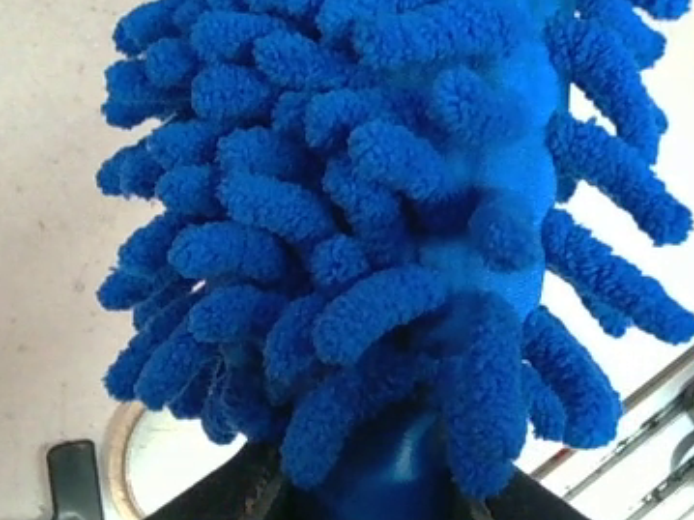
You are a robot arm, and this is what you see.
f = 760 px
[request] Distance of the point at (582, 265) from the lens? Tell me briefly.
[reply] Close to 10.3 cm.
[request] what depth is the point at (350, 327) at
Answer in a sentence.
[reply] Its depth is about 9.2 cm.
[request] How far off is the point at (273, 151) from whoever took this picture? Answer in a sentence.
[reply] It's 10.5 cm away.
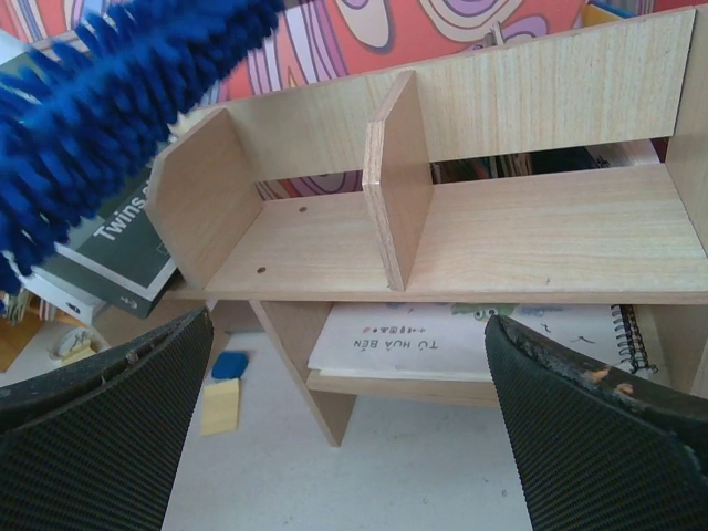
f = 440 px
[request] Distance of the point at (304, 475) from the lens? Tell me briefly.
[reply] Close to 49.4 cm.
[request] what depth is the point at (168, 101) at
Answer in a sentence.
[reply] Its depth is about 25.5 cm.
[request] How far off is the point at (353, 187) from whoever took this picture? Answer in a sentence.
[reply] It's 76.4 cm away.
